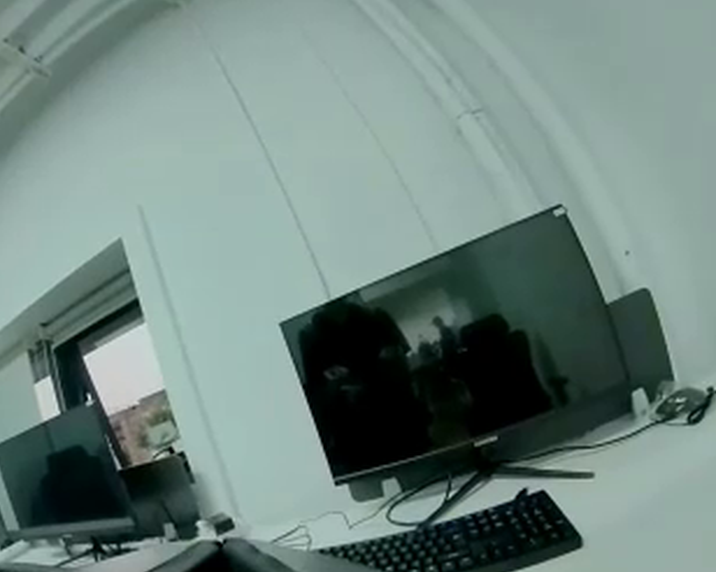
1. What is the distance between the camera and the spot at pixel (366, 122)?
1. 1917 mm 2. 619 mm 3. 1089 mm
3
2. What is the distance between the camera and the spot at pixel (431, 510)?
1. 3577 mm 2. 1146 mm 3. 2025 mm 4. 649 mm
4
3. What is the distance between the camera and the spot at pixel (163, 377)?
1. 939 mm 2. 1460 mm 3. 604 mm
1
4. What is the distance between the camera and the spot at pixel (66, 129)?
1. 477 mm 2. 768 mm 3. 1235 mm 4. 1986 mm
3
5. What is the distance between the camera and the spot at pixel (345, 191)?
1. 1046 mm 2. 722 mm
1
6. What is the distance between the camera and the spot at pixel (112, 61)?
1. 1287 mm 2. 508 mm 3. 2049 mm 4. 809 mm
1
